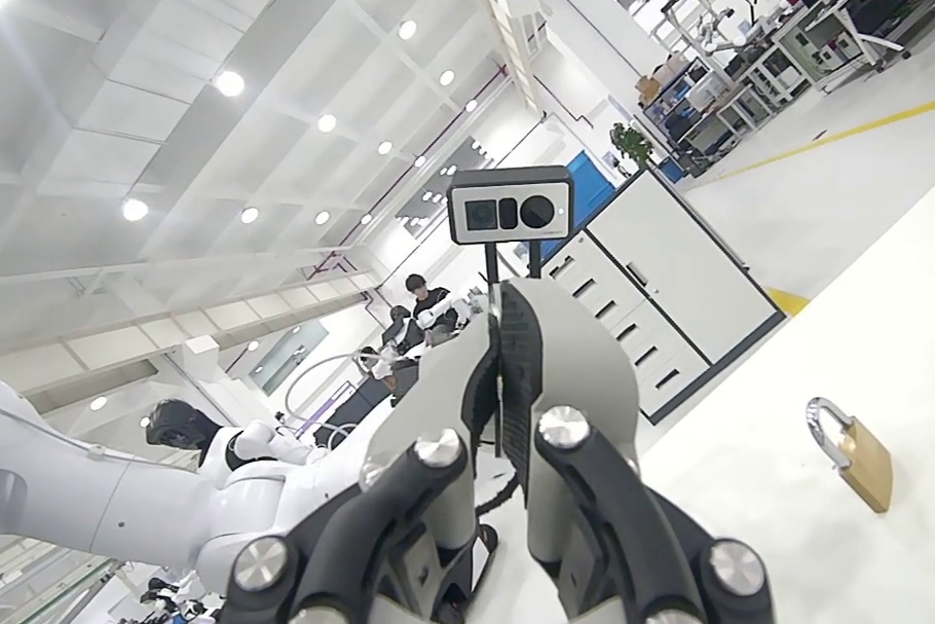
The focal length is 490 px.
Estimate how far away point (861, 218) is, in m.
2.289
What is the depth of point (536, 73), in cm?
583.7
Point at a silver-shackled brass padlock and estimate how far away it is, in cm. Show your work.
Pixel: (851, 453)
Edges: (808, 403), (891, 492)
Apparent span = sqrt((891 - 808)^2 + (492 - 403)^2) = 122 px
True span ≈ 6.4 cm
Distance from the camera = focal length * true span / apparent span = 490 * 6.4 / 122 = 25.7 cm
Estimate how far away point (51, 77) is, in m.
2.545
